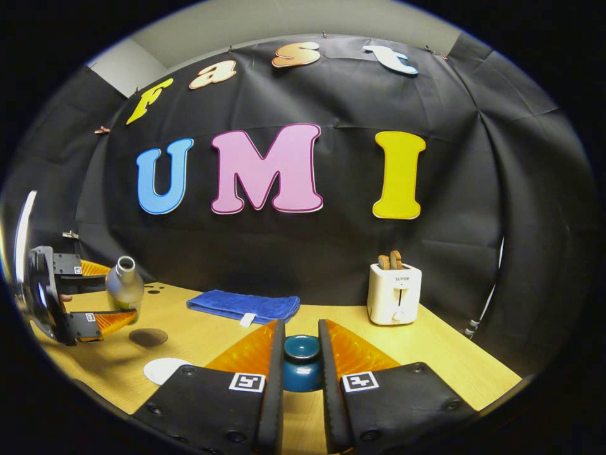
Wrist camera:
Input: Compare the teal teacup lid at (300, 363) with the folded blue cloth at (243, 305): which one is closer to the camera?
A) the teal teacup lid
B) the folded blue cloth
Output: A
Input: Which is the closer of the two, the white toaster at (395, 292) or the wooden table at (438, 360)?
A) the wooden table
B) the white toaster
Output: A
Input: camera to the spot at (468, 265) distance pls
A) 0.484 metres
B) 0.184 metres
C) 0.299 metres
Output: A
Input: Guess how far the dark round coaster at (147, 337) is from the lens.
A) 0.520 metres
B) 0.335 metres
Output: B
Input: the camera and the spot at (361, 139) less than 0.5 metres apart?
A) No
B) Yes
Output: A
Input: What's the depth of the spot at (286, 86) in this frame?
A) 0.662 metres
B) 1.207 metres
Output: A
Input: Depth order question: does the spot at (207, 313) come after the spot at (207, 90) going away from the camera?
A) No
B) Yes
Output: A
